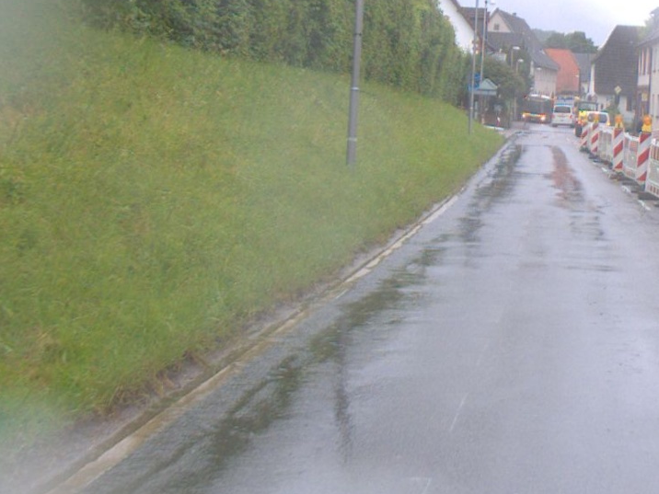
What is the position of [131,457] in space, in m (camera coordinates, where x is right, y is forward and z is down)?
(-0.88, 6.91, 0.89)

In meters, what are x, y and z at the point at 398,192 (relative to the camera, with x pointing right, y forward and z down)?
(1.03, 22.21, -0.77)

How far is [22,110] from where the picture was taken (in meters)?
11.2

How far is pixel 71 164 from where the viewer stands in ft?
36.1

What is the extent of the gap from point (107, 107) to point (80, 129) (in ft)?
4.31

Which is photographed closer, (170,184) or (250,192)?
(170,184)

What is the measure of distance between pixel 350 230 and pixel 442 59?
203 feet

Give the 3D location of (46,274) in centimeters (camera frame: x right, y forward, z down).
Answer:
(-155, 853, 14)

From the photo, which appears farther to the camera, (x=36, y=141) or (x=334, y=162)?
(x=334, y=162)

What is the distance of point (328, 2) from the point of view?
3797 centimetres

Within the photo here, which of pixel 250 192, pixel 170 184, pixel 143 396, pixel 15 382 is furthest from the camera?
pixel 250 192

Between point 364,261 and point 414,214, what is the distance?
6.28 metres

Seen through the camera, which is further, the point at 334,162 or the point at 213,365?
the point at 334,162

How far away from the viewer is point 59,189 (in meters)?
10.3

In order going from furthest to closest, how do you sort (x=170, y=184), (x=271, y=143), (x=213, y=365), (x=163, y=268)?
(x=271, y=143)
(x=170, y=184)
(x=163, y=268)
(x=213, y=365)

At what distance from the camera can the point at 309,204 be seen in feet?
53.3

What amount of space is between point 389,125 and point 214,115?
16.2m

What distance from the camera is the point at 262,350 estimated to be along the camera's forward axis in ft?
34.3

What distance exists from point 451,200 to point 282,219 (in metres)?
13.3

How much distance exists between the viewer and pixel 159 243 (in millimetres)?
10761

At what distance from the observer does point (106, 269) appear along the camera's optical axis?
375 inches

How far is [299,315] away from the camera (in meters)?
12.0

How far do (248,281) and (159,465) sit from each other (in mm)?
3127
